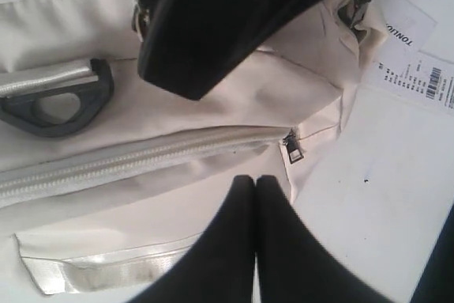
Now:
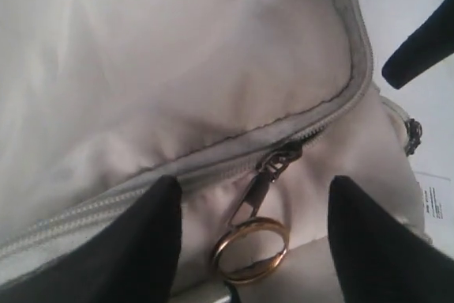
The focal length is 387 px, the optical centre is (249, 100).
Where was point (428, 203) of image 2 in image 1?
[443, 92]
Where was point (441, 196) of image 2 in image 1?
out of view
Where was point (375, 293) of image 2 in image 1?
on the gripper
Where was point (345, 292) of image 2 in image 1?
on the gripper
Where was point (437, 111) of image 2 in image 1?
out of view
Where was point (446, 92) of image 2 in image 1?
out of view
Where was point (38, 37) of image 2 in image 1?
out of view
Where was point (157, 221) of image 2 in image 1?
on the gripper
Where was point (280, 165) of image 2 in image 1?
moved
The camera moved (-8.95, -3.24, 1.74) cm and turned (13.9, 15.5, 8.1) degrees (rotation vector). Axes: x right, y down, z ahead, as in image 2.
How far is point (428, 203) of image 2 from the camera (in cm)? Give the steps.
Match in image 1: (443, 92)
Lens distortion: small
Without the rotation = (443, 92) rotated by (-13.9, -15.5, -8.1) degrees = (331, 165)
Shift in x = 331 - 428 = -97 px
Pixels from centre = 331 - 249 = 82 px
Depth = (focal length · move right - pixels from centre · move ahead) / shift = (387 · (-8.95) - 82 · 1.74) / (-97) = (-3463.65 - 142.68) / (-97) = -3606.33 / (-97) = 37.2 cm
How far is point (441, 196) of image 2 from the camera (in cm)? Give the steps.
Match in image 1: out of view, so can't triangulate
Depth by eye ≈ 38.1 cm
